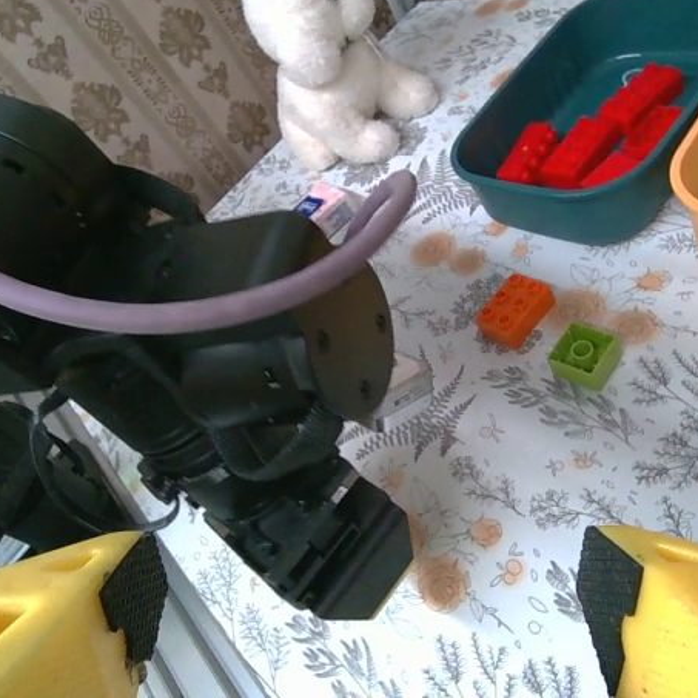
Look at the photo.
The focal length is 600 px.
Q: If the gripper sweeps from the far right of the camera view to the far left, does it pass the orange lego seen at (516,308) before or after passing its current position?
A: Before.
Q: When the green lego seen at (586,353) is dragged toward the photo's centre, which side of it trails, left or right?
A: Right.
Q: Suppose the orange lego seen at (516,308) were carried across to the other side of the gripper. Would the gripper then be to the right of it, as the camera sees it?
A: Yes.
